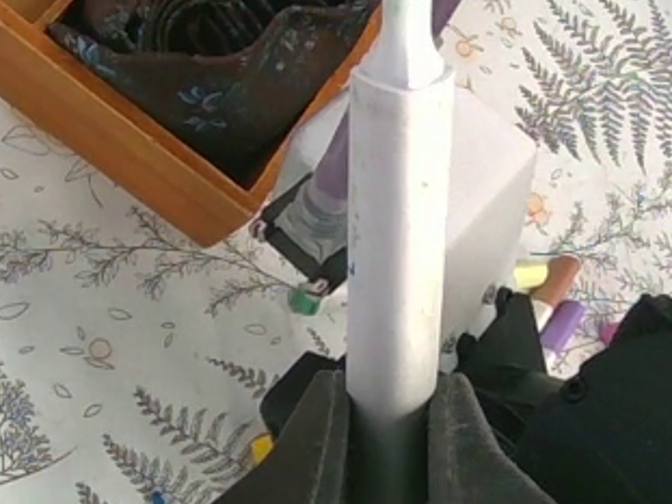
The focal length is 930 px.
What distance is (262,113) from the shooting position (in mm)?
314

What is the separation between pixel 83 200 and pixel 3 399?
0.07 m

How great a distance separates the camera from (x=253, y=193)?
31.7 cm

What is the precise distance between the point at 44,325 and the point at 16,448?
4.2 cm

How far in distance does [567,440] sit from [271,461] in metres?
0.07

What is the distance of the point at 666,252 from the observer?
0.47 meters

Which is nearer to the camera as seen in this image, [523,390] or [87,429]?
[523,390]

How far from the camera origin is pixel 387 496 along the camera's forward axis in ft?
0.41

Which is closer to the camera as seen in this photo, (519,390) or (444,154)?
(444,154)

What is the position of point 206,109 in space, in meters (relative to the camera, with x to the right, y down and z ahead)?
(-0.040, -0.045, 0.300)

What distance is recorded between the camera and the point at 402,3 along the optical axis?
10.4 cm

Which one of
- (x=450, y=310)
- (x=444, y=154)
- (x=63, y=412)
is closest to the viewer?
(x=444, y=154)

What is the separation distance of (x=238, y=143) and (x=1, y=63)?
0.267 ft

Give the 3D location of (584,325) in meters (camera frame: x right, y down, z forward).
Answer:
(0.118, 0.035, 0.432)

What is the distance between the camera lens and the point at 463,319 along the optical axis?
0.789 feet

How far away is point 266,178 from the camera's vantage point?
0.32 meters

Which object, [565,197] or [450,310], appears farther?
[565,197]

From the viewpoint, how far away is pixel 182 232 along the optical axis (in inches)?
13.97

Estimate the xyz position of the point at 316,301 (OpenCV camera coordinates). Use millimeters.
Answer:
(-7, 20, 372)

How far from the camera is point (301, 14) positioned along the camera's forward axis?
0.32 meters

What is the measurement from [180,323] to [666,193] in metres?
0.27

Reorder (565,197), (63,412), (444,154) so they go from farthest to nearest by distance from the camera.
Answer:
(565,197) > (63,412) > (444,154)

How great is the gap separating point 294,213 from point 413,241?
9.7 centimetres
